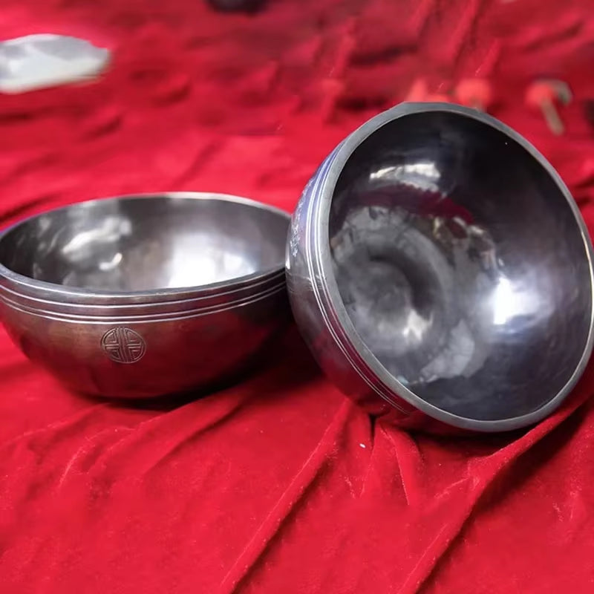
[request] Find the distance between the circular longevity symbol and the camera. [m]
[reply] ~0.655 metres
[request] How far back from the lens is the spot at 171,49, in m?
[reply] ~0.898 metres
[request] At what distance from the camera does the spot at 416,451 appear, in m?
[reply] ~0.668 metres
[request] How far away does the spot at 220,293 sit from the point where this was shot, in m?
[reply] ~0.662 metres
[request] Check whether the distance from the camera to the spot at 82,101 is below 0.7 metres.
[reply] Nope
